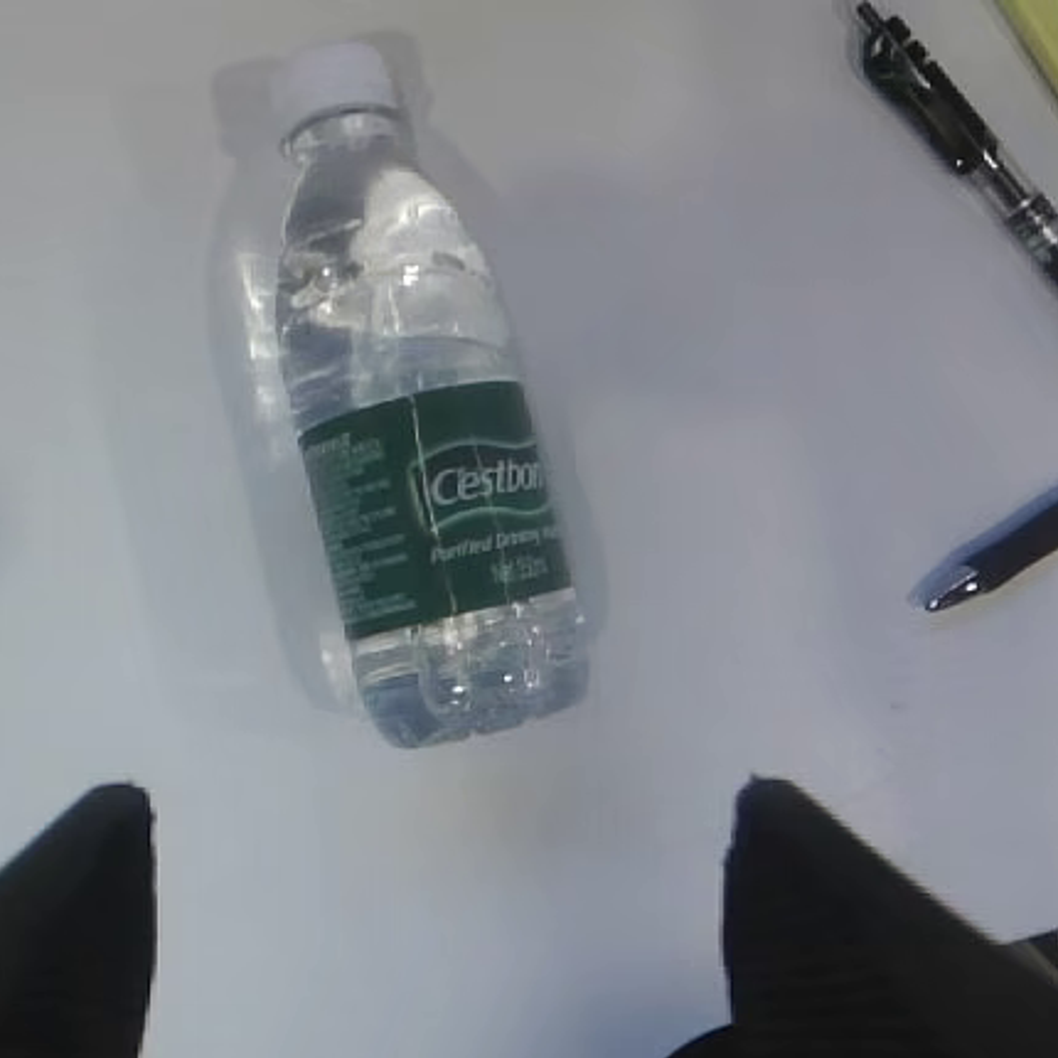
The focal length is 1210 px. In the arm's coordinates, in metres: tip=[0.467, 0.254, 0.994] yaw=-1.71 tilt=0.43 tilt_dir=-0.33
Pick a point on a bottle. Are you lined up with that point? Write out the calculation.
Bottle: at (463, 626)
Spot straight below the gripper: (368, 717)
Error right in the picture ≈ 0.021 m
Error up in the picture ≈ 0.023 m
Picture right, in the arm's axes = (cos(yaw), sin(yaw)) = (cos(-1.71), sin(-1.71)) = (-0.139, -0.990)
Picture up, in the arm's axes = (-sin(yaw), cos(yaw)) = (0.990, -0.139)
Move = error right × picture right + error up × picture up = 0.021 × (-0.139, -0.990) + 0.023 × (0.990, -0.139) = (0.020, -0.024) m
New position = tip + move = (0.467, 0.254) + (0.020, -0.024) = (0.487, 0.230) m
Distance to move = √(0.020² + (-0.024)²) = 0.031 m
Lined up (within 0.02 m)? 0.031 ≥ 0.02, so no
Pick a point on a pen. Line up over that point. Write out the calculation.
Pen: at (901, 72)
Spot straight below the gripper: (368, 717)
Error right in the picture ≈ 0.152 m
Error up in the picture ≈ 0.183 m
Picture right, in the arm's axes = (cos(yaw), sin(yaw)) = (cos(-1.71), sin(-1.71)) = (-0.139, -0.990)
Picture up, in the arm's axes = (-sin(yaw), cos(yaw)) = (0.990, -0.139)
Move = error right × picture right + error up × picture up = 0.152 × (-0.139, -0.990) + 0.183 × (0.990, -0.139) = (0.160, -0.176) m
New position = tip + move = (0.467, 0.254) + (0.160, -0.176) = (0.627, 0.078) m
Distance to move = √(0.160² + (-0.176)²) = 0.238 m
Lined up before the move (within 0.02 m)? 0.238 ≥ 0.02, so no
